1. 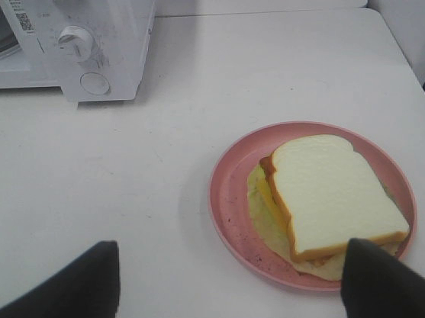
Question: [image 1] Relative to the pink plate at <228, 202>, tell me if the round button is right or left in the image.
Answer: left

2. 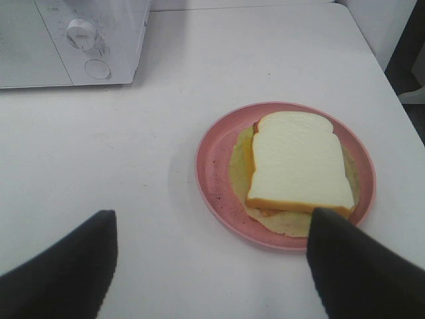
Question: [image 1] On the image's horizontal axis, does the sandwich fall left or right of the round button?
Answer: right

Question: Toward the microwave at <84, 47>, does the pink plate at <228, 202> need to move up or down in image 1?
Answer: up

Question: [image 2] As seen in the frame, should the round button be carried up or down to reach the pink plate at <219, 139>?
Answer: down

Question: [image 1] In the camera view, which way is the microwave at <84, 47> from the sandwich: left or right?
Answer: left

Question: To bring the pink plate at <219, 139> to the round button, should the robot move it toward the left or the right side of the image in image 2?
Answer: left

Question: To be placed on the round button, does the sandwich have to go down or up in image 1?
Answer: up

